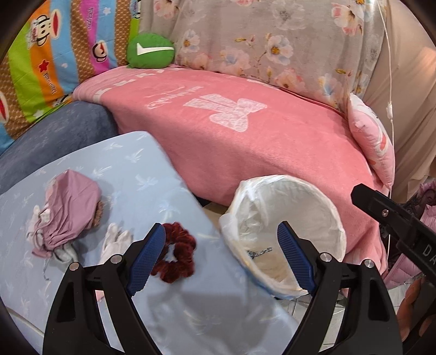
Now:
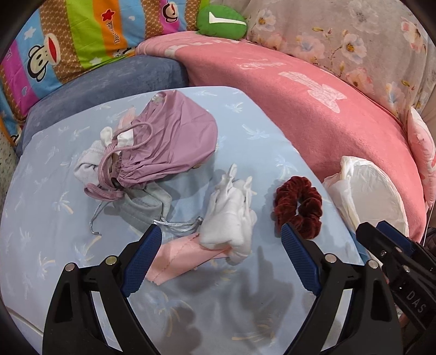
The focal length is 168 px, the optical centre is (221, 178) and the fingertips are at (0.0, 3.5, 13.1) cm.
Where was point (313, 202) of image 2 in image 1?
[177, 247]
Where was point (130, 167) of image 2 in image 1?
[48, 238]
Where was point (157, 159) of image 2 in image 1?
[61, 230]
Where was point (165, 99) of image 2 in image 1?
[57, 185]
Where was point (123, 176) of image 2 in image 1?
[47, 243]
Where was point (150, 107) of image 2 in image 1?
[53, 189]
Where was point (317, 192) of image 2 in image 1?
[188, 235]
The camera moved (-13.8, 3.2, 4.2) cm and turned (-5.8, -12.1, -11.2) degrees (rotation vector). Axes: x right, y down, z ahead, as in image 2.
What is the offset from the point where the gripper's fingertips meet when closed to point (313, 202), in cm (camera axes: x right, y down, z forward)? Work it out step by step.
In image 1: (177, 247)
Lens distortion: too large to triangulate
Estimated depth ≈ 18.2 cm
Right of the camera ≈ 11.2 cm
Down from the camera ≈ 3.0 cm
Offset = (right, down, depth) - fingertips = (11.2, 3.0, 18.2) - (0.0, 3.5, 13.1) = (11.2, -0.5, 5.1) cm
If I closed now, would that point be between the fingertips? no
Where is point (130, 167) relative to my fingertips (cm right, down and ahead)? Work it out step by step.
In image 1: (48, 238)
Lens distortion: too large to triangulate
Estimated depth ≈ 13.7 cm
Right of the camera ≈ -8.3 cm
Down from the camera ≈ -1.0 cm
Offset = (right, down, depth) - fingertips = (-8.3, -1.0, 13.7) - (0.0, 3.5, 13.1) = (-8.3, -4.5, 0.6) cm
If I closed now, would that point be between the fingertips? no
